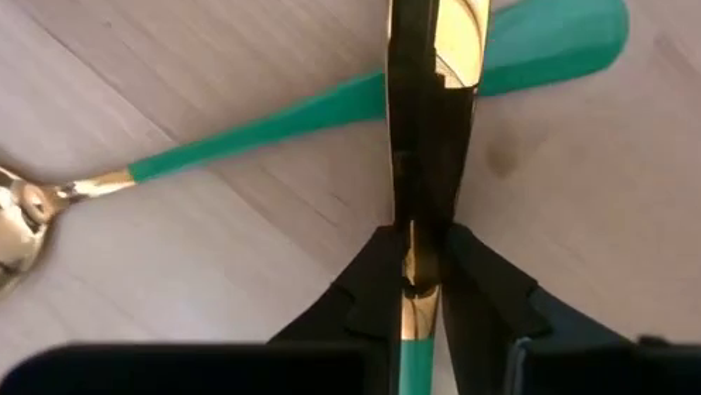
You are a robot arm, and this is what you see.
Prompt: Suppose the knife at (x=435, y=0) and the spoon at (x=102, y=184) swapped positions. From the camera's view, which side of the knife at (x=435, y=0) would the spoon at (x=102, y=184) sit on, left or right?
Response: right

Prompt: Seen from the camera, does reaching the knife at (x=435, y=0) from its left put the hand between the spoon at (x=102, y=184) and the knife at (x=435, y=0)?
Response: yes

